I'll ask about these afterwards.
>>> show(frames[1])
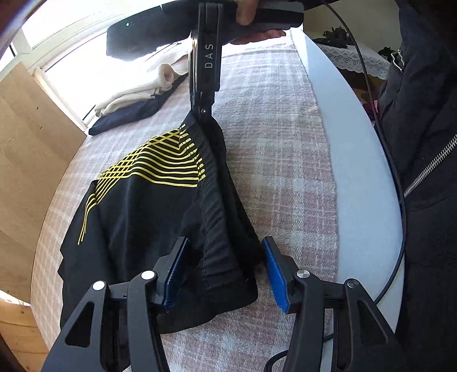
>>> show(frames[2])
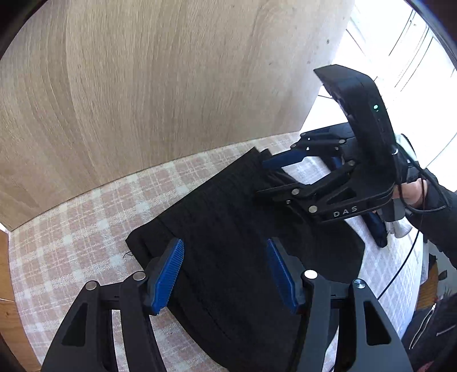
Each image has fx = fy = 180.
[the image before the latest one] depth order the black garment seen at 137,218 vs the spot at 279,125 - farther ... the spot at 279,125
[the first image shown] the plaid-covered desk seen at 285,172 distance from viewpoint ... 15.6 cm
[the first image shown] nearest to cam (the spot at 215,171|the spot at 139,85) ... the spot at 215,171
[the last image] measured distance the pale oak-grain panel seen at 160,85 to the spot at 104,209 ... 14.0 cm
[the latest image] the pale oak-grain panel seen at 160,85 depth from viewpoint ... 13.2 cm
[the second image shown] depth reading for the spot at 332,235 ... 21.1 cm
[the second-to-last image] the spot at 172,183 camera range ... 16.4 cm
